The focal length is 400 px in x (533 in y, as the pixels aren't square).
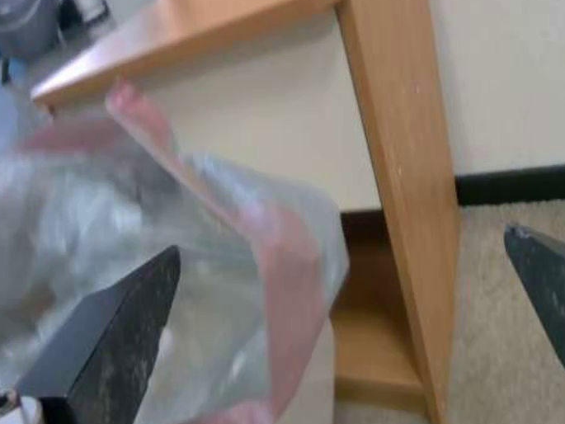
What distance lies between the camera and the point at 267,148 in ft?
1.365

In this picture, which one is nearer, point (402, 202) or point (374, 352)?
point (402, 202)

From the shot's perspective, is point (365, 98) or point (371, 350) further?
point (371, 350)

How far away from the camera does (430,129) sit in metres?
0.556

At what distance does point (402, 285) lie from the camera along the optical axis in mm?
431

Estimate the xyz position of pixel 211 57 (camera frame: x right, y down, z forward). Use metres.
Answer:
(-0.065, -0.108, 0.380)

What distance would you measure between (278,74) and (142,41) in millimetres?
166

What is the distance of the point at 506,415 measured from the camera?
50.0 cm

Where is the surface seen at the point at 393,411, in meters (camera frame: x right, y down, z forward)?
(0.158, 0.211, 0.560)

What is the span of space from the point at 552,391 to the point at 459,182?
336 mm

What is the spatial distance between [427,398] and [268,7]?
1.329 feet

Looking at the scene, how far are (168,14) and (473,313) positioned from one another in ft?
1.783

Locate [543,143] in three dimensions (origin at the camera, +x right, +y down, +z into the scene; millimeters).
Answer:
(452, -90, 661)

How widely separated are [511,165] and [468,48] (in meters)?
0.194

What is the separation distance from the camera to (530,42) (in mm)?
590

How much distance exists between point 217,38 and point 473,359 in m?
0.481

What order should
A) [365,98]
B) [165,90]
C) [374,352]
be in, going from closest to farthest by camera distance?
[365,98] < [165,90] < [374,352]

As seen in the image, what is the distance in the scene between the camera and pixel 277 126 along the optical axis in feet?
1.308

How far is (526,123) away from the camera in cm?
65.5

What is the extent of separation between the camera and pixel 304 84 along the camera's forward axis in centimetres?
36.2

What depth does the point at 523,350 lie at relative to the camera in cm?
53.9

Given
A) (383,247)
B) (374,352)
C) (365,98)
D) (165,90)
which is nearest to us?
(365,98)

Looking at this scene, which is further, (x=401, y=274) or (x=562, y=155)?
(x=562, y=155)
